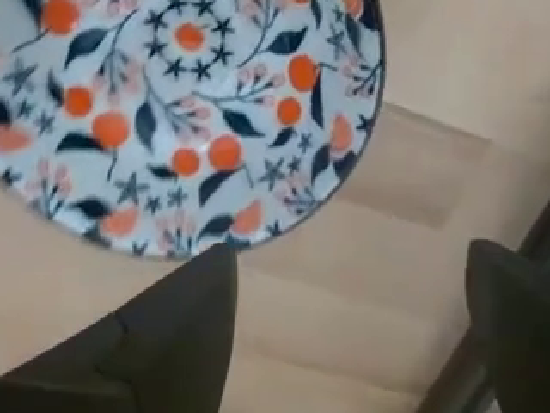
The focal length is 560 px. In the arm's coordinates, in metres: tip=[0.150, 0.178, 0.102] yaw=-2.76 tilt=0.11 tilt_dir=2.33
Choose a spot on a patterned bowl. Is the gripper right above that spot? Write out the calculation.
Patterned bowl: at (162, 43)
Spot straight below the gripper: (330, 131)
Offset right in the image ~ -0.056 m
Offset up in the image ~ 0.018 m
Image right, in the arm's axes = (cos(yaw), sin(yaw)) = (cos(-2.76), sin(-2.76)) = (-0.928, -0.372)
Image up, in the arm's axes = (-sin(yaw), cos(yaw)) = (0.372, -0.928)
Move = offset right * image right + offset up * image up = -0.056 * (-0.928, -0.372) + 0.018 * (0.372, -0.928) = (0.059, 0.004) m
Goal = tip + move = (0.150, 0.178) + (0.059, 0.004) = (0.209, 0.182) m
Length of the move = sqrt(0.059**2 + 0.004**2) = 0.059 m
Lined up (within 0.02 m)? 0.059 >= 0.02, so no
